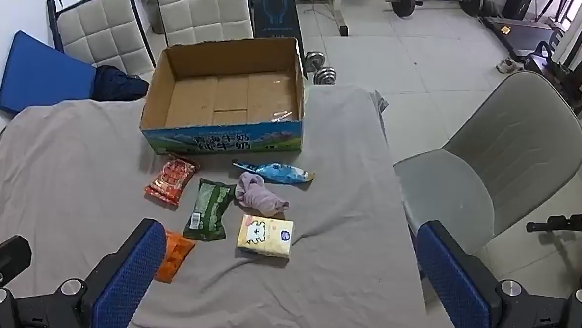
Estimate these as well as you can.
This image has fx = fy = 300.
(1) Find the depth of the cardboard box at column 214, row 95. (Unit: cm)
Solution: 75.6 centimetres.
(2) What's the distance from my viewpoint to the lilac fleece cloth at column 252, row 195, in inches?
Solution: 22.7 inches.
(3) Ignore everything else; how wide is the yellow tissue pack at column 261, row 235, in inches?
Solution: 2.6 inches.
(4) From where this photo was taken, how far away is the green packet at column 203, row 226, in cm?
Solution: 54.0 centimetres.
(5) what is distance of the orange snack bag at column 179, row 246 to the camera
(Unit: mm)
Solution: 518 millimetres.
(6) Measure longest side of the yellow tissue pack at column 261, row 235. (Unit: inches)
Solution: 3.7 inches.
